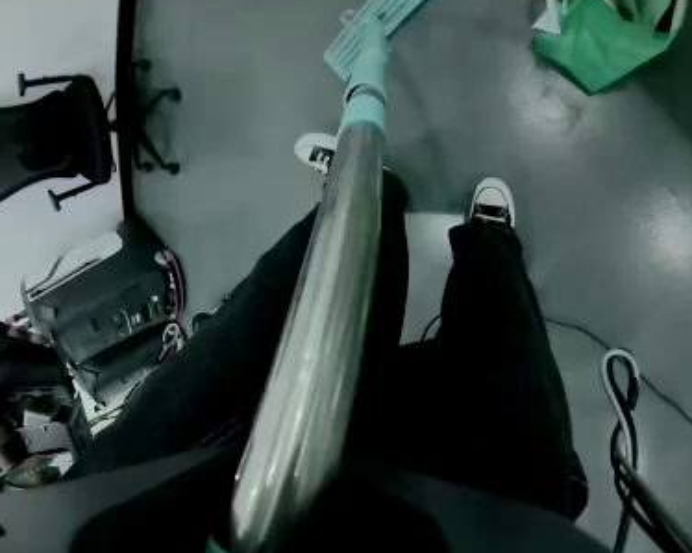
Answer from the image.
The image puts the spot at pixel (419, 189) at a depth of 2.6 ft.
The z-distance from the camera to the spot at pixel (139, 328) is 5.5 ft.
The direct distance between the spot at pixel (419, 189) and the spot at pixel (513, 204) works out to 0.8 ft.
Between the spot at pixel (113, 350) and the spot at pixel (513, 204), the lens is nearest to the spot at pixel (513, 204).
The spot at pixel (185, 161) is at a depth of 4.2 ft.
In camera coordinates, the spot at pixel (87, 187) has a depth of 3.4 ft.
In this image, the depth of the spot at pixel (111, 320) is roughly 4.6 ft.
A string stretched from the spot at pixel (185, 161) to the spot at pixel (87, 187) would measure 1.8 ft.
